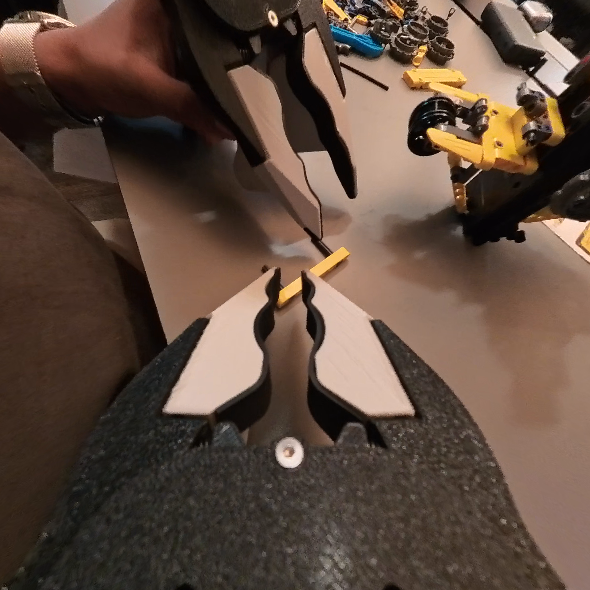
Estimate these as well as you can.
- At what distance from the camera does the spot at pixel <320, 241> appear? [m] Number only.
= 0.192
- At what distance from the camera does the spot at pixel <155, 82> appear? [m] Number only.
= 0.150
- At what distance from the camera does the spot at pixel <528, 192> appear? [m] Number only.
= 0.177
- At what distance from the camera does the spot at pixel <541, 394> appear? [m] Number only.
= 0.184
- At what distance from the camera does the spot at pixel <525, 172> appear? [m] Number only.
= 0.166
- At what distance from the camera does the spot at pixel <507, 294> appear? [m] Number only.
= 0.213
